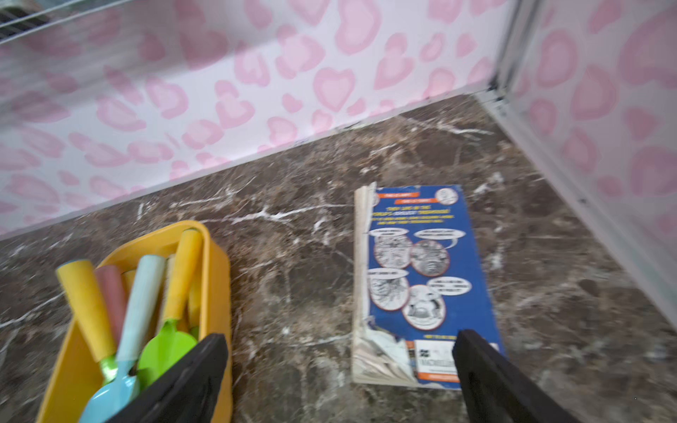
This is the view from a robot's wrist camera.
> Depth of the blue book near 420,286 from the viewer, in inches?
The depth is 9.3 in.
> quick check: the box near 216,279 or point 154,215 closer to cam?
The box near 216,279, I think.
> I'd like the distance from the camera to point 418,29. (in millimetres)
About 360 mm from the camera.
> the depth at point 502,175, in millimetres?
That's 312 mm.
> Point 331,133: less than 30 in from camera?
Yes
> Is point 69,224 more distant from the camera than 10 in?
Yes
